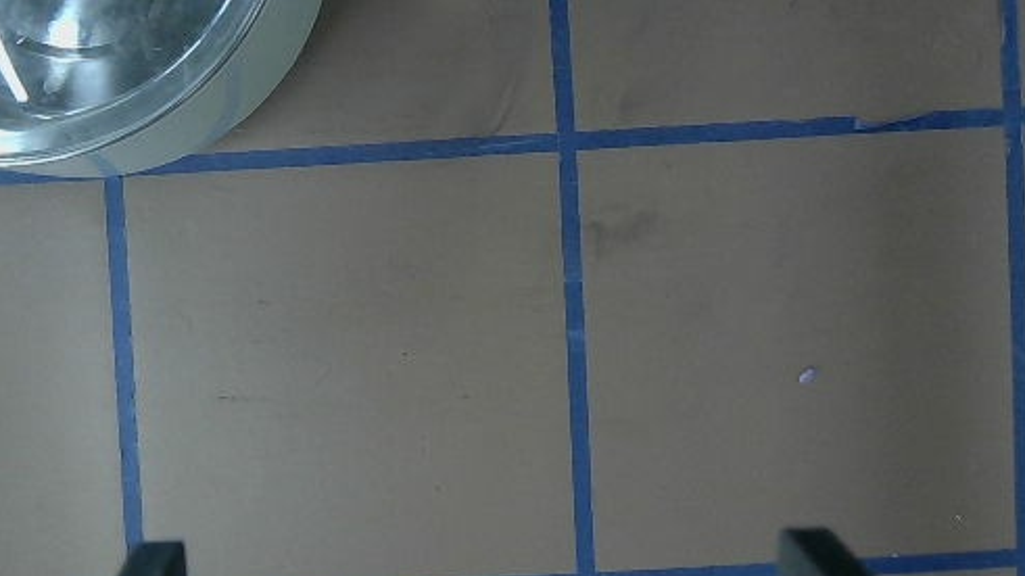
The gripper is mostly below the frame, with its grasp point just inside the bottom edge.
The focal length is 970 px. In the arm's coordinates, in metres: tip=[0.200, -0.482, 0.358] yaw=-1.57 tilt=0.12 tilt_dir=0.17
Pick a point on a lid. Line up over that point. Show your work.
Lid: pixel (34, 36)
Spot straight below the gripper: (443, 320)
Error right in the image ≈ -0.188 m
Error up in the image ≈ 0.143 m
Image right, in the arm's axes = (cos(yaw), sin(yaw)) = (cos(-1.57), sin(-1.57)) = (0.001, -1.000)
Image up, in the arm's axes = (-sin(yaw), cos(yaw)) = (1.000, 0.001)
Move = error right · image right + error up · image up = -0.188 · (0.001, -1.000) + 0.143 · (1.000, 0.001) = (0.143, 0.188) m
Goal = tip + move = (0.200, -0.482) + (0.143, 0.188) = (0.343, -0.294) m
Length of the move = √(0.143² + 0.188²) = 0.236 m
Lined up before moving (within 0.02 m)? 0.236 ≥ 0.02, so no
